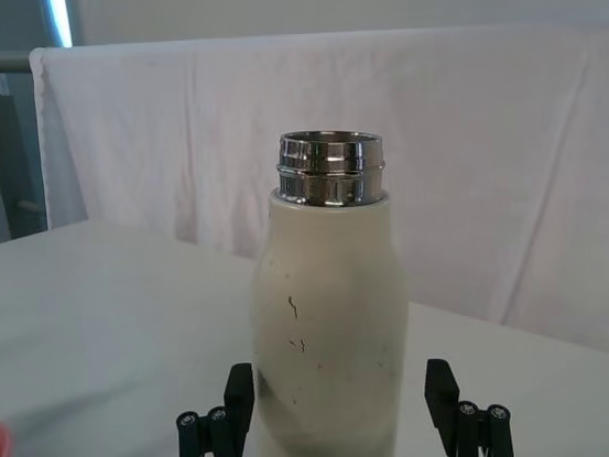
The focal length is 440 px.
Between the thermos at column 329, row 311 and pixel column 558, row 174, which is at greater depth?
pixel column 558, row 174
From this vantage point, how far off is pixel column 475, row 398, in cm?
35.3
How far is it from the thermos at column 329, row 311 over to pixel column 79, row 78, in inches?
34.2
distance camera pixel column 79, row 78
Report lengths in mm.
836
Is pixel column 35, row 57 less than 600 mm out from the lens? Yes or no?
no
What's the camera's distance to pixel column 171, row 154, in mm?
759
